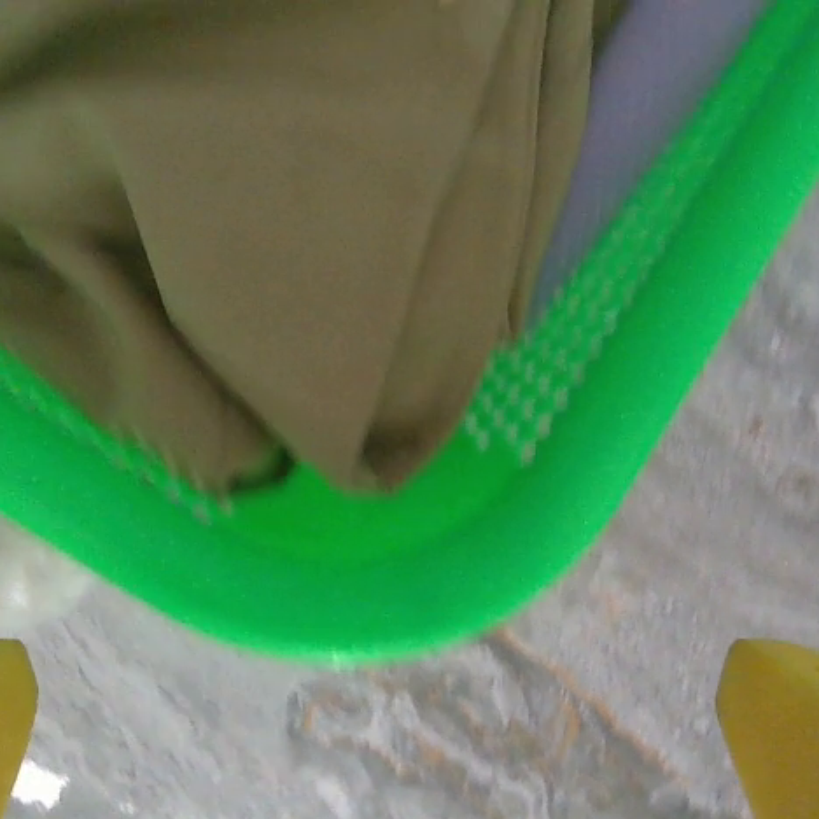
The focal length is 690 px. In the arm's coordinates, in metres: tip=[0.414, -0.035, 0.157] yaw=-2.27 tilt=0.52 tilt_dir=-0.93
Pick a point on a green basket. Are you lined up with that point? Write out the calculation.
Green basket: at (322, 595)
Going straight down, the gripper lands at: (346, 609)
Offset right in the image ≈ -0.005 m
Offset up in the image ≈ 0.003 m
Image right, in the arm's axes = (cos(yaw), sin(yaw)) = (cos(-2.27), sin(-2.27)) = (-0.644, -0.765)
Image up, in the arm's axes = (-sin(yaw), cos(yaw)) = (0.765, -0.644)
Move = offset right × image right + offset up × image up = -0.005 × (-0.644, -0.765) + 0.003 × (0.765, -0.644) = (0.006, 0.002) m
Goal = tip + move = (0.414, -0.035) + (0.006, 0.002) = (0.420, -0.033) m
Distance to move = √(0.006² + 0.002²) = 0.006 m
Lined up (within 0.02 m)? 0.006 < 0.02, so yes
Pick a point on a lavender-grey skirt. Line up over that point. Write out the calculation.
Lavender-grey skirt: at (664, 88)
Going straight down, the gripper lands at: (346, 609)
Offset right in the image ≈ 0.083 m
Offset up in the image ≈ 0.125 m
Image right, in the arm's axes = (cos(yaw), sin(yaw)) = (cos(-2.27), sin(-2.27)) = (-0.644, -0.765)
Image up, in the arm's axes = (-sin(yaw), cos(yaw)) = (0.765, -0.644)
Move = offset right × image right + offset up × image up = 0.083 × (-0.644, -0.765) + 0.125 × (0.765, -0.644) = (0.042, -0.144) m
Goal = tip + move = (0.414, -0.035) + (0.042, -0.144) = (0.456, -0.179) m
Distance to move = √(0.042² + (-0.144)²) = 0.150 m
Lined up already (within 0.02 m)? 0.150 ≥ 0.02, so no
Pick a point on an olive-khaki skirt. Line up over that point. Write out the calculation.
Olive-khaki skirt: at (252, 210)
Going straight down, the gripper lands at: (346, 609)
Offset right in the image ≈ -0.020 m
Offset up in the image ≈ 0.083 m
Image right, in the arm's axes = (cos(yaw), sin(yaw)) = (cos(-2.27), sin(-2.27)) = (-0.644, -0.765)
Image up, in the arm's axes = (-sin(yaw), cos(yaw)) = (0.765, -0.644)
Move = offset right × image right + offset up × image up = -0.020 × (-0.644, -0.765) + 0.083 × (0.765, -0.644) = (0.076, -0.038) m
Goal = tip + move = (0.414, -0.035) + (0.076, -0.038) = (0.490, -0.073) m
Distance to move = √(0.076² + (-0.038)²) = 0.085 m
Lined up already (within 0.02 m)? 0.085 ≥ 0.02, so no
